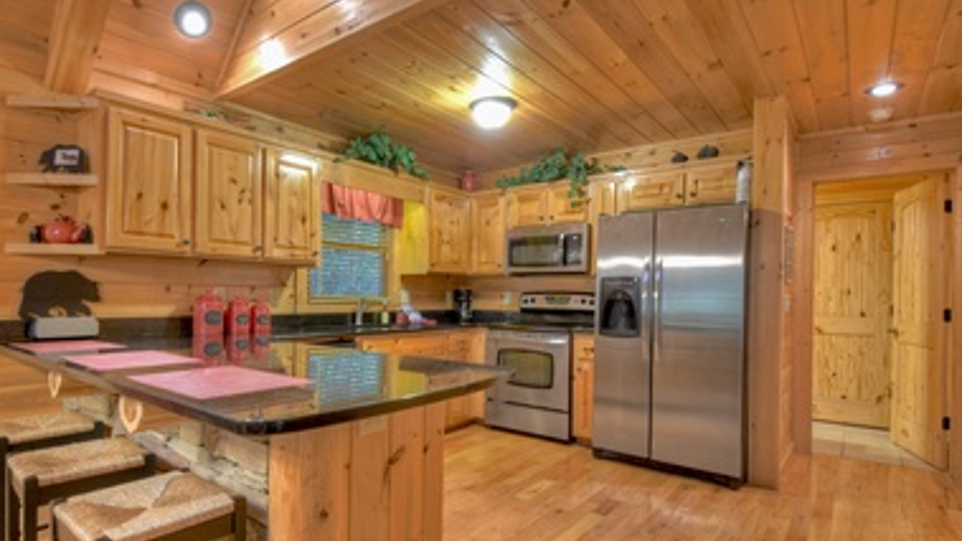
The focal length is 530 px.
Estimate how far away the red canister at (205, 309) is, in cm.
319.3
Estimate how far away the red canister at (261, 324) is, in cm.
343.2
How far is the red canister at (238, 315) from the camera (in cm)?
331.5
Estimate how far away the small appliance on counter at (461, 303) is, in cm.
541.4
